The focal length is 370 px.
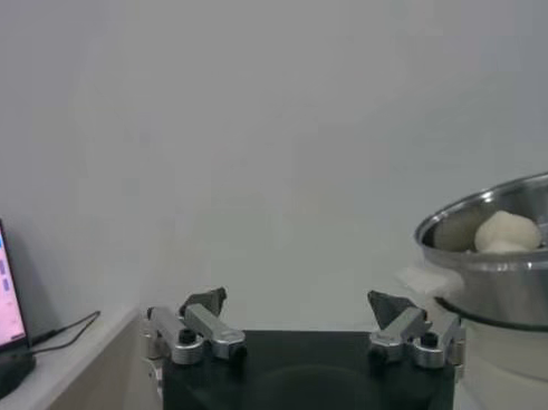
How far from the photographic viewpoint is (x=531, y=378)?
332 mm

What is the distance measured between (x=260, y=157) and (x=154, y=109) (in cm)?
21.7

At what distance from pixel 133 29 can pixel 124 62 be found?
6.3 centimetres

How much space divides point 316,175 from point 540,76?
46.5cm

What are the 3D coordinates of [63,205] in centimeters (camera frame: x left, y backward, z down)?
(40.7, -71.6, 0.1)

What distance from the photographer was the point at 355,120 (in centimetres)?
68.8

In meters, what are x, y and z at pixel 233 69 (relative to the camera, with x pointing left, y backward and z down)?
(0.074, -0.683, -0.251)

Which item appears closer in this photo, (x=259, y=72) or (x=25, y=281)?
(x=259, y=72)

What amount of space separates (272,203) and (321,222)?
10.1cm

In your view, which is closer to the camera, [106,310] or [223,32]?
[223,32]

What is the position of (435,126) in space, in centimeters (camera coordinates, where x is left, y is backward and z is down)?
(-30.8, -68.7, -14.9)

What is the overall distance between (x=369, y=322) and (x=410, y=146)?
0.352m

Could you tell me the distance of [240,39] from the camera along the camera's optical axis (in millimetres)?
679

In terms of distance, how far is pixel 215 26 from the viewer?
2.225ft

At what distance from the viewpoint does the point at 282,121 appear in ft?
2.263

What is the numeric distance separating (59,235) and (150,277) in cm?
19.4

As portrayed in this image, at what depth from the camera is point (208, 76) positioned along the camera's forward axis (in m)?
0.685

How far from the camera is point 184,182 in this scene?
2.311 feet

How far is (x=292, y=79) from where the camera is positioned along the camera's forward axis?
2.241 ft

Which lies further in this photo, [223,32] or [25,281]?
[25,281]

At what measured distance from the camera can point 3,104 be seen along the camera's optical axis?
70.0 centimetres
